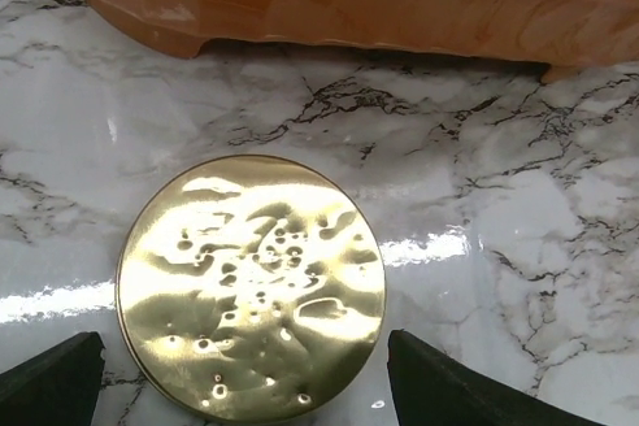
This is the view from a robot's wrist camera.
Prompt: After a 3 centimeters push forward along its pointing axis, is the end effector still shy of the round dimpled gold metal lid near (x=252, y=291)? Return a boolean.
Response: false

